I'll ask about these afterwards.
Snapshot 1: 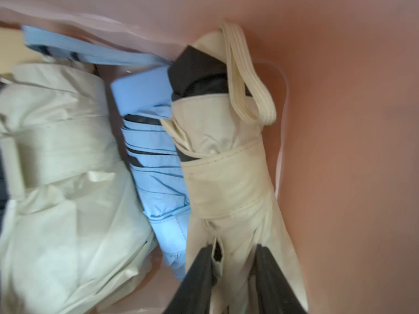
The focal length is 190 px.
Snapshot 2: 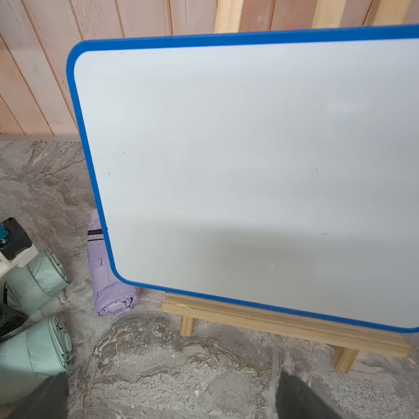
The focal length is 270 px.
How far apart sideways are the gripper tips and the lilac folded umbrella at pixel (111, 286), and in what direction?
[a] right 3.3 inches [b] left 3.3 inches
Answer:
b
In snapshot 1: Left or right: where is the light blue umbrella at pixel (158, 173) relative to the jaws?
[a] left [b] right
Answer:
a
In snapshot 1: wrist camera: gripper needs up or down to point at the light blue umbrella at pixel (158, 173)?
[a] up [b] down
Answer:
a
